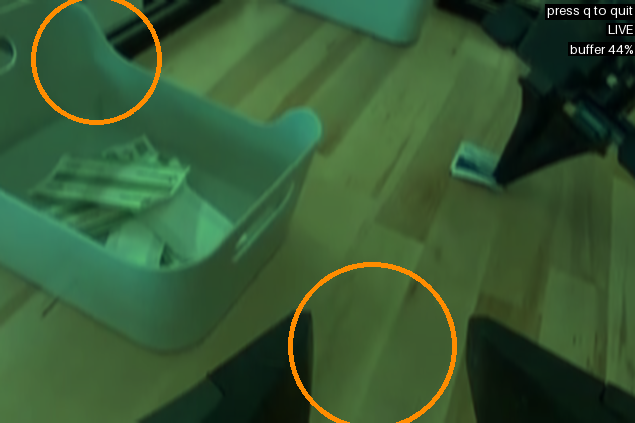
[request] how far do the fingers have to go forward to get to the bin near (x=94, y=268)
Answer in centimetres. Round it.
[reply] 11 cm
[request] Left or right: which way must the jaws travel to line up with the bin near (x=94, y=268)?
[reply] Left
